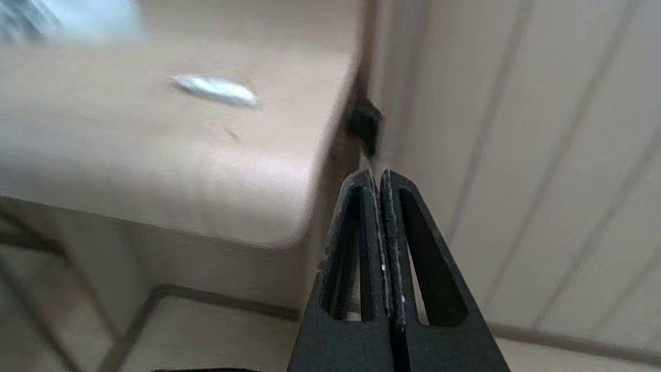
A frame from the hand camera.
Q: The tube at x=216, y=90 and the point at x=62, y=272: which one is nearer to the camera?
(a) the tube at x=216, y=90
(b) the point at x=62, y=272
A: (a) the tube at x=216, y=90
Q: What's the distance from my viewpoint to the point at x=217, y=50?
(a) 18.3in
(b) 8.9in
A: (a) 18.3in
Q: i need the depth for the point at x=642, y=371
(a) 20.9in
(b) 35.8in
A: (b) 35.8in
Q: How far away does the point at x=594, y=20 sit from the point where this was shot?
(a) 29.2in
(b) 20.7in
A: (b) 20.7in
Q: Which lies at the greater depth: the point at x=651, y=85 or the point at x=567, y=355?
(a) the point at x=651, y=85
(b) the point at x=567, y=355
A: (b) the point at x=567, y=355
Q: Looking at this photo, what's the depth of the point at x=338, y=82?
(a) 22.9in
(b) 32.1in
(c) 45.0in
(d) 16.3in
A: (d) 16.3in
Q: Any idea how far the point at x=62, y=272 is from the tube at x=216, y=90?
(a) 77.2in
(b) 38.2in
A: (b) 38.2in
